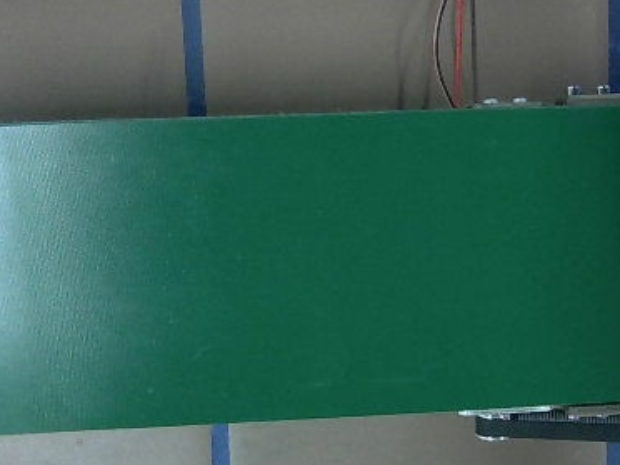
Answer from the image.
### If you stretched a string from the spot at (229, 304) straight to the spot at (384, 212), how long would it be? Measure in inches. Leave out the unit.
3.4

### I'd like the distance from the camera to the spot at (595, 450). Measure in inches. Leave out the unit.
17.7

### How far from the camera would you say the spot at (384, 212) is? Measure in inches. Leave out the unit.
14.7

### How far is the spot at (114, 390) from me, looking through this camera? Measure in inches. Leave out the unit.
15.1

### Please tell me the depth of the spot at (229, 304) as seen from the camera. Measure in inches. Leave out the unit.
15.0

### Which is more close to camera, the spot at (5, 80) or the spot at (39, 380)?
spot at (39, 380)

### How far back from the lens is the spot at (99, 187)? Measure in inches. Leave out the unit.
14.9

